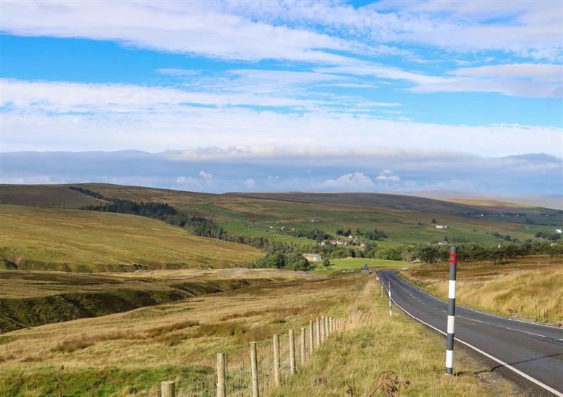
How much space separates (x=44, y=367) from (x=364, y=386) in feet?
59.9

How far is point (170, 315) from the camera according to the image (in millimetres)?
56406

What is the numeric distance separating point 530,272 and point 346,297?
17.8 m

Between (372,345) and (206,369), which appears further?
(206,369)

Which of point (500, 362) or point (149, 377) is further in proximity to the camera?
point (149, 377)

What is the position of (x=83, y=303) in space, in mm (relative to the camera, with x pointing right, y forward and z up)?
(-27907, 67562, -14870)

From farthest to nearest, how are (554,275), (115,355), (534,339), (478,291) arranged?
(478,291)
(554,275)
(115,355)
(534,339)

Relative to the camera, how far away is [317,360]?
13.8 metres

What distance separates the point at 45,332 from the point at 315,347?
38740mm

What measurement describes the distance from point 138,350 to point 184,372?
11.3 meters

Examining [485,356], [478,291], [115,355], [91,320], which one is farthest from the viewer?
[91,320]

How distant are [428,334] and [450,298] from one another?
9.10 metres

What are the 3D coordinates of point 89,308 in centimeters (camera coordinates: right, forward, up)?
(-2671, 6656, -1533)

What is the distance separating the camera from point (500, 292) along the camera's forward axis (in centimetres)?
3444

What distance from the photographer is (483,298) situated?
119 feet

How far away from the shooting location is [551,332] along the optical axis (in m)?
19.2

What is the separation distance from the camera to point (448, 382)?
10062mm

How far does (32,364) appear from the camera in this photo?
25516mm

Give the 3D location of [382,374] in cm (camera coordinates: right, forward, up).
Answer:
(214, 1016, -374)

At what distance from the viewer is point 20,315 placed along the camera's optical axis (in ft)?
188

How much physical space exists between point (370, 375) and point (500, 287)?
30.3m

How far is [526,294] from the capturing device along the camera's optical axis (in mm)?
30812
